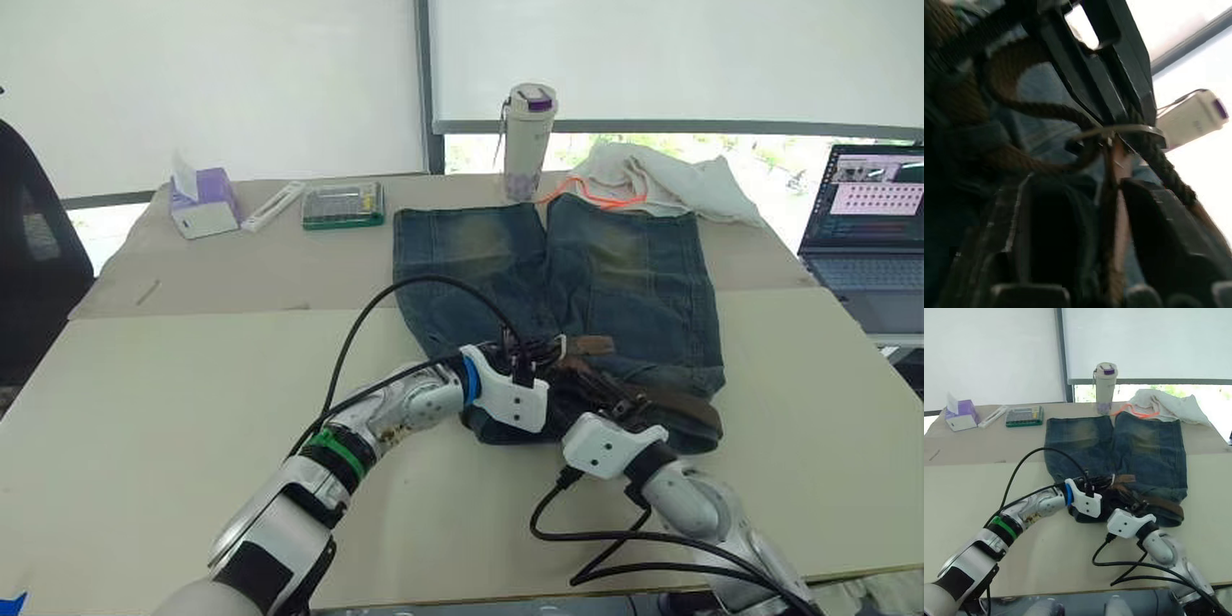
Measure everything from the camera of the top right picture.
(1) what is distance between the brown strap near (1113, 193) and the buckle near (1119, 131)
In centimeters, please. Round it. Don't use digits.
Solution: three centimetres
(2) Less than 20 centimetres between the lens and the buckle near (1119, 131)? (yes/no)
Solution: yes
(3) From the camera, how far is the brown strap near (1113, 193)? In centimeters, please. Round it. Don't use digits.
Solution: ten centimetres
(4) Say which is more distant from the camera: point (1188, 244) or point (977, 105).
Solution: point (977, 105)
